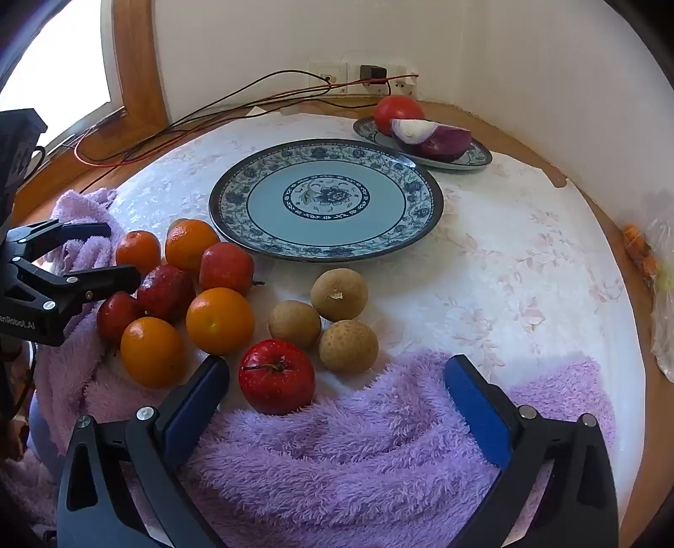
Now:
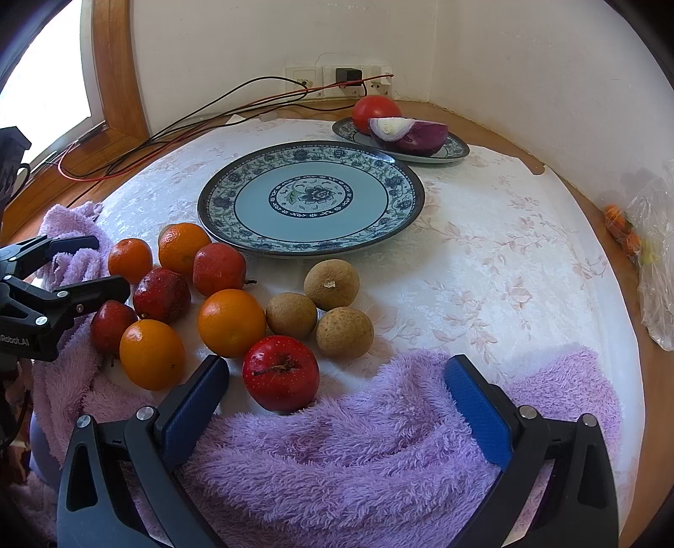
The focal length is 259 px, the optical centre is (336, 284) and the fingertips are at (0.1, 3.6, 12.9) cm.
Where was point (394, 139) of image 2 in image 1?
[415, 143]
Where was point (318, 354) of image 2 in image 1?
[319, 365]
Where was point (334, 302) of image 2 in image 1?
[340, 315]
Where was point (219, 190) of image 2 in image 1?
[232, 185]
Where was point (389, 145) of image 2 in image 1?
[410, 148]
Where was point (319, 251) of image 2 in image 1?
[329, 257]
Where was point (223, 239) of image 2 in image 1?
[232, 238]
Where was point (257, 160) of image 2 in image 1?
[274, 156]
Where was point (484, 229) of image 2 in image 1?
[502, 243]
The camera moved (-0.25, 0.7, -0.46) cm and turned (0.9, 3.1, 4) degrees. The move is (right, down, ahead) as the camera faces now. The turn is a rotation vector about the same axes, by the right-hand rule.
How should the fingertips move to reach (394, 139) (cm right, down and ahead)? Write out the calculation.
Same point in image 1: (415, 143)
Lens distortion: too large to triangulate
Depth by eye ≈ 21.6 cm
Right of the camera ≈ 5.6 cm
Down from the camera ≈ -13.9 cm
Offset = (right, down, depth) - fingertips = (5.6, -13.9, 21.6) - (0.1, 3.6, 12.9) = (5.5, -17.5, 8.7) cm
Between the fingers? no
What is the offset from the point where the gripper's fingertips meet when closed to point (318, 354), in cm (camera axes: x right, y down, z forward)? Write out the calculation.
Same point in image 1: (319, 365)
Lens distortion: too large to triangulate
Depth by eye ≈ 11.7 cm
Right of the camera = (x - centre x) · depth / focal length = (318 - 336) · 11.7 / 259 = -0.8 cm
Down from the camera = (y - centre y) · depth / focal length = (354 - 284) · 11.7 / 259 = 3.2 cm
Offset = (right, down, depth) - fingertips = (-0.8, 3.2, 11.7) - (0.1, 3.6, 12.9) = (-0.9, -0.4, -1.2) cm
Between the fingers? yes
